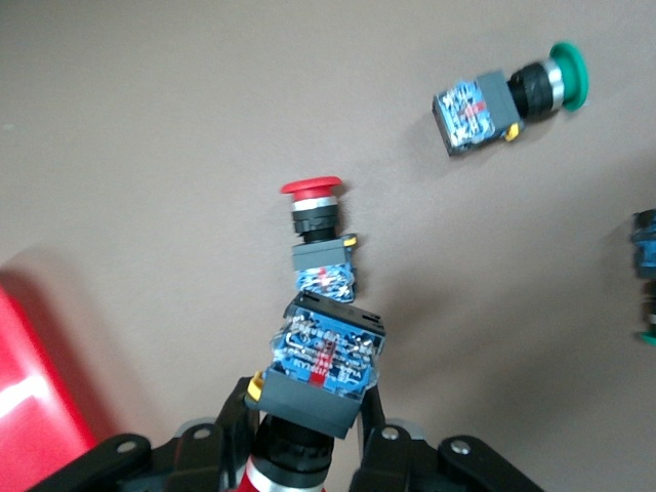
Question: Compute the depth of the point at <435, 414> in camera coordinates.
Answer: 25.8 cm.

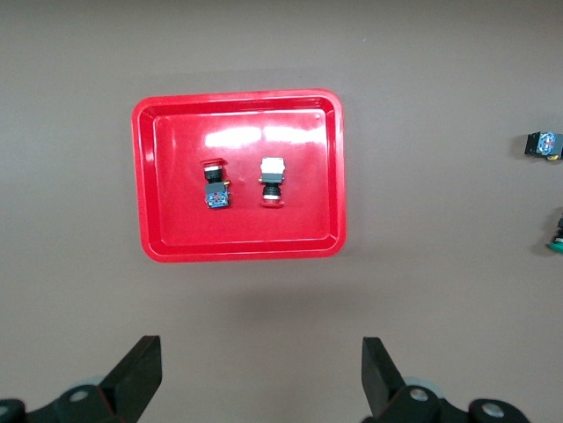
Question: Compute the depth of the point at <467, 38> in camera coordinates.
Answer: 53.6 cm.

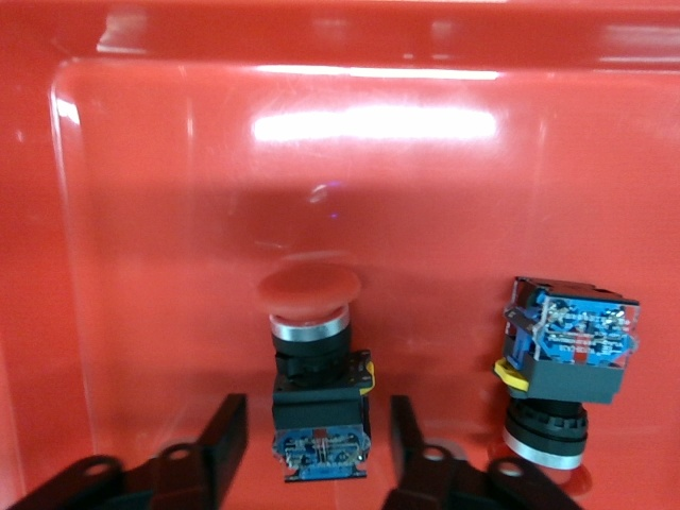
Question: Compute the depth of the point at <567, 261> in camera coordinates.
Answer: 16.3 cm.

